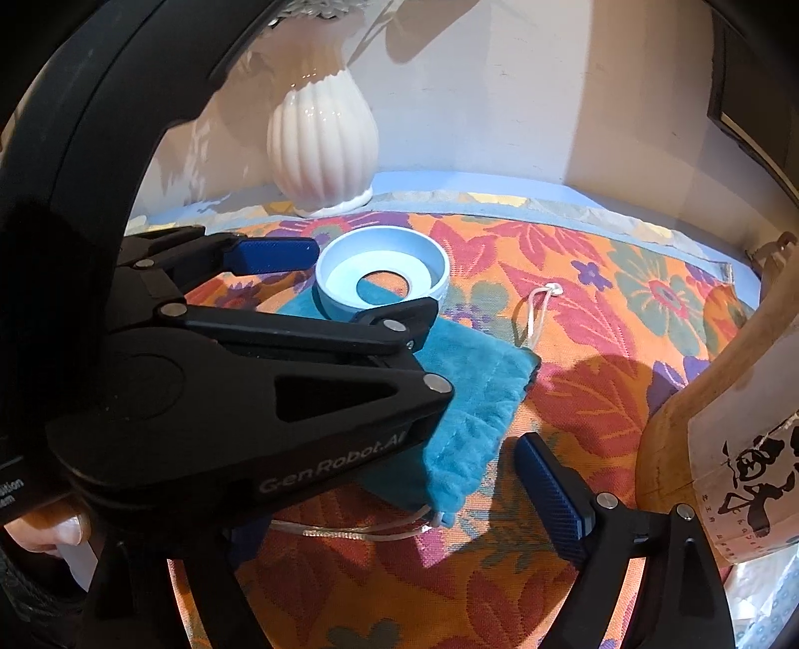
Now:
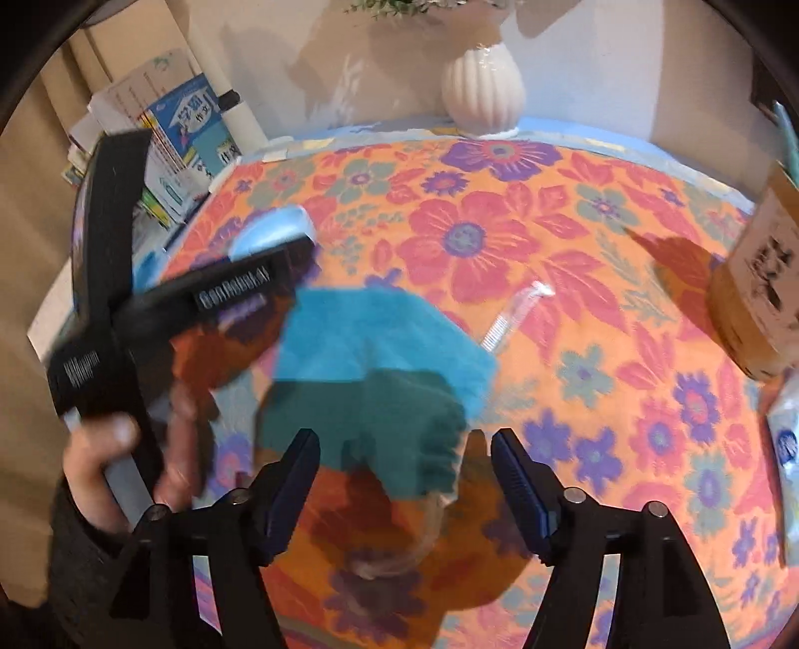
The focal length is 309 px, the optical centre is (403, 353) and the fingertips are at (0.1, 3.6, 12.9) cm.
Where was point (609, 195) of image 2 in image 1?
[479, 297]
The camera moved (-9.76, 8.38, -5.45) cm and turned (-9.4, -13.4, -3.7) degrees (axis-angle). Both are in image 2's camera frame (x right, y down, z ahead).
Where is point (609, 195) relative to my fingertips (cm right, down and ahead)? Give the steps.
In image 1: (479, 297)
Lens distortion: too large to triangulate
Estimated depth ≈ 19.4 cm
Right of the camera ≈ 17.7 cm
Down from the camera ≈ -13.5 cm
From the fingertips = (right, down, depth) - fingertips = (17.7, -13.5, 19.4) - (0.1, 3.6, 12.9) = (17.6, -17.1, 6.5) cm
Is that point where the fingertips would close? no
